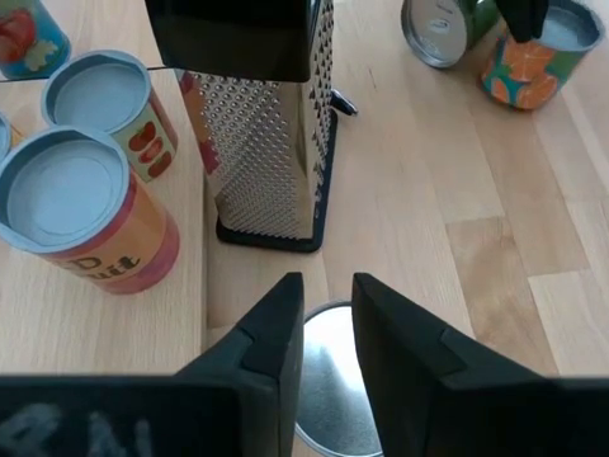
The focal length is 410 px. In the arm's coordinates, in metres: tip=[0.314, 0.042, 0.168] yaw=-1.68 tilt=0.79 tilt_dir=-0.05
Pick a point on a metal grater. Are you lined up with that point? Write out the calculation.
Metal grater: at (269, 141)
Spot straight below the gripper: (328, 343)
Error right in the image ~ -0.024 m
Error up in the image ~ 0.085 m
Image right, in the arm's axes = (cos(yaw), sin(yaw)) = (cos(-1.68), sin(-1.68)) = (-0.109, -0.994)
Image up, in the arm's axes = (-sin(yaw), cos(yaw)) = (0.994, -0.109)
Move = error right * image right + error up * image up = -0.024 * (-0.109, -0.994) + 0.085 * (0.994, -0.109) = (0.087, 0.015) m
New position = tip + move = (0.314, 0.042) + (0.087, 0.015) = (0.401, 0.057) m
Distance to move = sqrt(0.087**2 + 0.015**2) = 0.088 m
Lined up (within 0.02 m)? 0.088 >= 0.02, so no
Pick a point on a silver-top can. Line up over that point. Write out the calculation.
Silver-top can: at (334, 382)
Spot straight below the gripper: (328, 343)
Error right in the image ~ 0.002 m
Error up in the image ~ -0.017 m
Image right, in the arm's axes = (cos(yaw), sin(yaw)) = (cos(-1.68), sin(-1.68)) = (-0.109, -0.994)
Image up, in the arm's axes = (-sin(yaw), cos(yaw)) = (0.994, -0.109)
Move = error right * image right + error up * image up = 0.002 * (-0.109, -0.994) + (-0.017) * (0.994, -0.109) = (-0.017, 0.000) m
New position = tip + move = (0.314, 0.042) + (-0.017, 0.000) = (0.297, 0.042) m
Distance to move = sqrt((-0.017)**2 + 0.000**2) = 0.017 m
Lined up already (within 0.02 m)? 0.017 < 0.02, so yes
